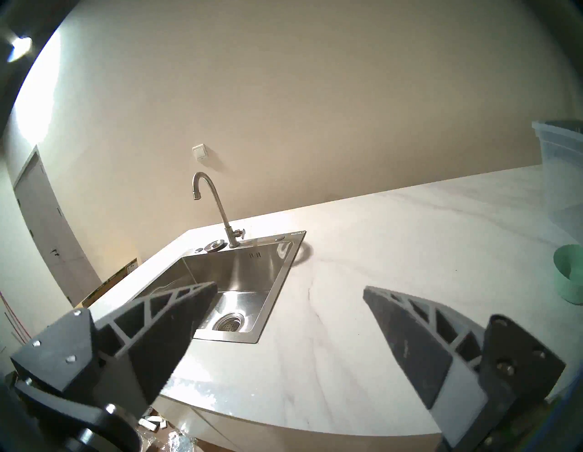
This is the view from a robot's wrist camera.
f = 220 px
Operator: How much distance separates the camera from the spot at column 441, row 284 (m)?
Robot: around 0.369 m
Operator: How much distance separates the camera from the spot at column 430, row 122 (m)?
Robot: around 0.965 m
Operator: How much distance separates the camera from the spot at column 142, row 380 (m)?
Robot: around 0.059 m
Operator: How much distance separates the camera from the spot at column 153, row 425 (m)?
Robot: around 1.029 m
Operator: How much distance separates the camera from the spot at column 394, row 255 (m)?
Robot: around 0.494 m
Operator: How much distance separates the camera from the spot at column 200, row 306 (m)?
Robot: around 0.096 m
